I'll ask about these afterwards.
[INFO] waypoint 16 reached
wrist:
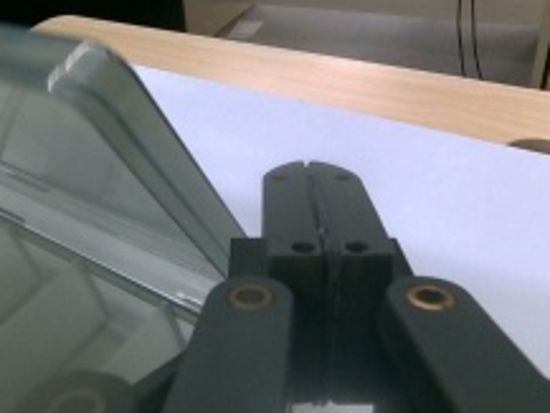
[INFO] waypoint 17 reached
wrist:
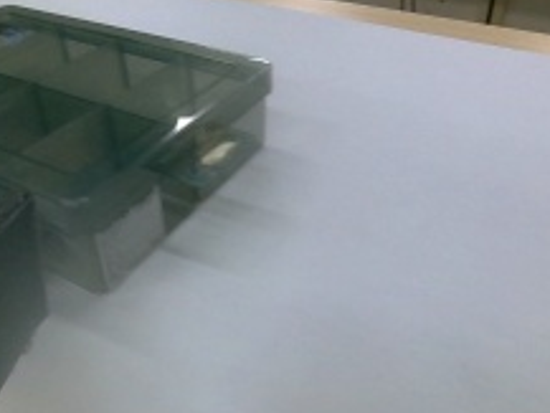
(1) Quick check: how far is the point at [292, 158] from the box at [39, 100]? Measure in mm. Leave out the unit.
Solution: 127
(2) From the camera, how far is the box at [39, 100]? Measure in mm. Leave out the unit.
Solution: 257
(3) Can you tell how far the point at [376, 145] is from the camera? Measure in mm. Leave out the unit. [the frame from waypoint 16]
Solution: 329
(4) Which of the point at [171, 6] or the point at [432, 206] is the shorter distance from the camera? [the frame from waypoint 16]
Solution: point at [432, 206]
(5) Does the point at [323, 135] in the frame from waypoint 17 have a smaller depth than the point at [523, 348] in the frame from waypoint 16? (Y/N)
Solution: N.
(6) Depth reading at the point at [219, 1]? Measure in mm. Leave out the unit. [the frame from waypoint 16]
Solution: 1696
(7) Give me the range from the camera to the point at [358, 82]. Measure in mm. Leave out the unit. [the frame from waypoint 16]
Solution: 431
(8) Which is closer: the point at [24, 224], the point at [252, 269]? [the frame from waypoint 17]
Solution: point at [24, 224]
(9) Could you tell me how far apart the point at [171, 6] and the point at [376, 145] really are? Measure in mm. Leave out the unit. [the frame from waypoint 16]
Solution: 1116
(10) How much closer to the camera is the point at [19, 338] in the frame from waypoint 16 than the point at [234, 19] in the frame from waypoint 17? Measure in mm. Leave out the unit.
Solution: 231
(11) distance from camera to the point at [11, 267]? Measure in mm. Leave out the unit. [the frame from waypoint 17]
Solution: 80
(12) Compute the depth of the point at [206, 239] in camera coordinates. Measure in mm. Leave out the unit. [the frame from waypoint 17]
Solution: 235
